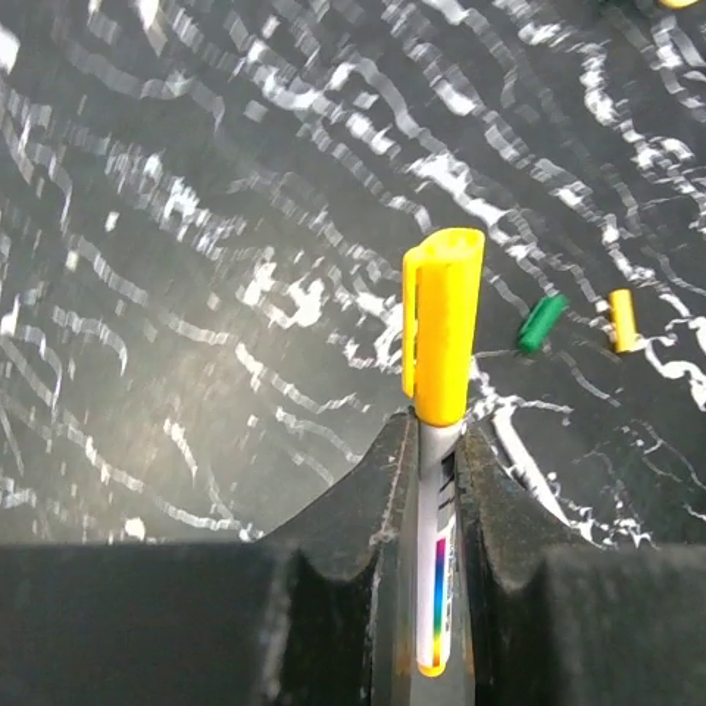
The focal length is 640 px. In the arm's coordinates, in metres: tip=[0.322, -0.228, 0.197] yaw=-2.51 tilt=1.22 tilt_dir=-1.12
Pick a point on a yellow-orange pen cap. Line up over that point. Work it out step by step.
Yellow-orange pen cap: at (441, 268)
Where the gripper would land: (273, 500)
Error right in the picture ≈ -0.019 m, ignoring height (the point only appears right of the landing spot because of the viewpoint)
Error up in the picture ≈ 0.021 m
Picture right, in the arm's axes = (cos(yaw), sin(yaw)) = (cos(-2.51), sin(-2.51)) = (-0.807, -0.590)
Picture up, in the arm's axes = (-sin(yaw), cos(yaw)) = (0.590, -0.807)
Move = error right * picture right + error up * picture up = -0.019 * (-0.807, -0.590) + 0.021 * (0.590, -0.807) = (0.028, -0.006) m
New position = tip + move = (0.322, -0.228) + (0.028, -0.006) = (0.350, -0.234) m
Length of the move = sqrt(0.028^2 + (-0.006)^2) = 0.029 m
Already lined up (within 0.02 m)? 0.029 >= 0.02, so no
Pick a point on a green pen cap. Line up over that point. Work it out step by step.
Green pen cap: at (546, 312)
Where the gripper would land: (273, 500)
Error right in the picture ≈ 0.153 m
Error up in the picture ≈ 0.120 m
Picture right, in the arm's axes = (cos(yaw), sin(yaw)) = (cos(-2.51), sin(-2.51)) = (-0.807, -0.590)
Picture up, in the arm's axes = (-sin(yaw), cos(yaw)) = (0.590, -0.807)
Move = error right * picture right + error up * picture up = 0.153 * (-0.807, -0.590) + 0.120 * (0.590, -0.807) = (-0.053, -0.187) m
New position = tip + move = (0.322, -0.228) + (-0.053, -0.187) = (0.269, -0.415) m
Length of the move = sqrt((-0.053)^2 + (-0.187)^2) = 0.194 m
Already lined up (within 0.02 m)? 0.194 >= 0.02, so no
